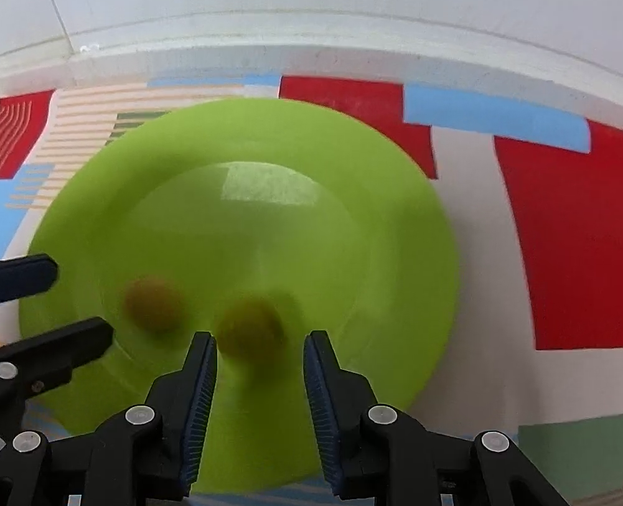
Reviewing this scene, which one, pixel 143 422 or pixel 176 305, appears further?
pixel 176 305

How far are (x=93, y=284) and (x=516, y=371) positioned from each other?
21.4 centimetres

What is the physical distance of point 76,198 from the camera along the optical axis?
190mm

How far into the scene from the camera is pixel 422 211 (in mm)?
183

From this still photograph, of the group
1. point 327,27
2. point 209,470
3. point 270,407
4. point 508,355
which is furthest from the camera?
point 327,27

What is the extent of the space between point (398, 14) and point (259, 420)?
0.833 ft

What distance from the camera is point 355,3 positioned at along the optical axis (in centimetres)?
21.8

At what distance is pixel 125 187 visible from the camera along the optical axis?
0.660ft

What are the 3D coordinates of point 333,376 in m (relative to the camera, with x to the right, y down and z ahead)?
(0.006, 0.030, 0.090)

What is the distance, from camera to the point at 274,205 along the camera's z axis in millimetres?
201

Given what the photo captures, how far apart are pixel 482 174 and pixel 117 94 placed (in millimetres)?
274

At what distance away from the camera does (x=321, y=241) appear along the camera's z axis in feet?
0.620

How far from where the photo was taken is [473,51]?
0.743 feet

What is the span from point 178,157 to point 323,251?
0.347ft

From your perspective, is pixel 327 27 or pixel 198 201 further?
pixel 327 27

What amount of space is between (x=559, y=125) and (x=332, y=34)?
0.183 metres

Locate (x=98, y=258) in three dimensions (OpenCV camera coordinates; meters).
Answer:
(-0.112, 0.004, 0.180)

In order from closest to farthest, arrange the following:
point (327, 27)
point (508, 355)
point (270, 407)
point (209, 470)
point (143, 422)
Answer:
point (143, 422) < point (209, 470) < point (270, 407) < point (508, 355) < point (327, 27)

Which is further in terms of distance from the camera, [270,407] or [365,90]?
[365,90]

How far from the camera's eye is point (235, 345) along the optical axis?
151 mm

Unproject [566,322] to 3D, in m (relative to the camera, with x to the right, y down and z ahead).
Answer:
(0.138, 0.038, 0.170)

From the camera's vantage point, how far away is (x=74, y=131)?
24.9 centimetres
